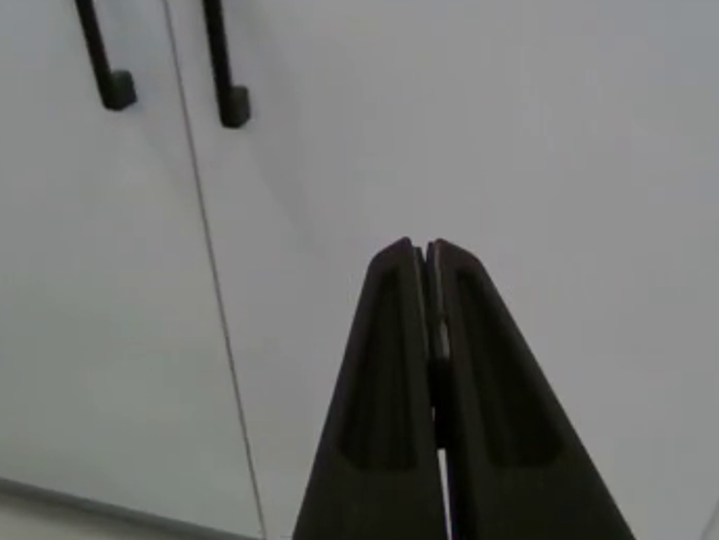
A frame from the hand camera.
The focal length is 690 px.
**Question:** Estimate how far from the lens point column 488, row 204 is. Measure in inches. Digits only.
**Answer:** 15.6

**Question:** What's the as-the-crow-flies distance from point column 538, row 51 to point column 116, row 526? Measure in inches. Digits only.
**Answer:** 28.8

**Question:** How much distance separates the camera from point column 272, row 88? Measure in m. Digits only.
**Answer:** 0.390

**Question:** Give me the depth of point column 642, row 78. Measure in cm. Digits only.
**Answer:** 33.6

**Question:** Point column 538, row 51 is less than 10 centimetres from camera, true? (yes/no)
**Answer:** no

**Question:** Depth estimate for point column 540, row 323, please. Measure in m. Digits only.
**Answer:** 0.435

